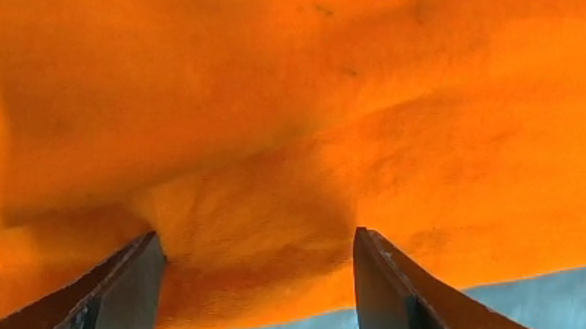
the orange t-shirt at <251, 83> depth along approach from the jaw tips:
2.4 centimetres.
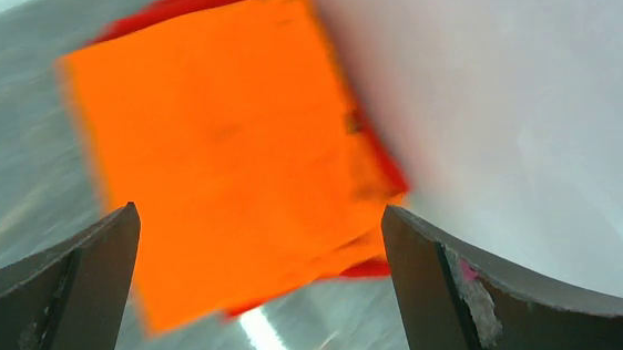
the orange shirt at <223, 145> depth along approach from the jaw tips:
13.9 centimetres.
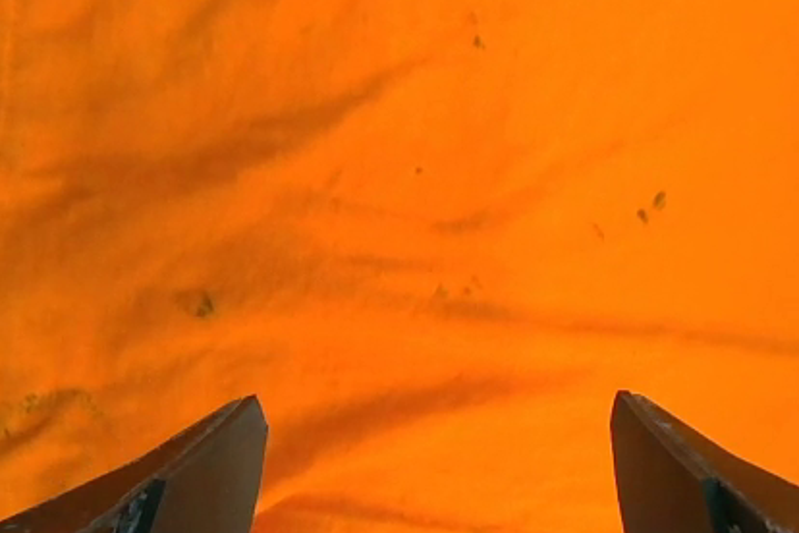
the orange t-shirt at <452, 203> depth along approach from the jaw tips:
10.6 centimetres.
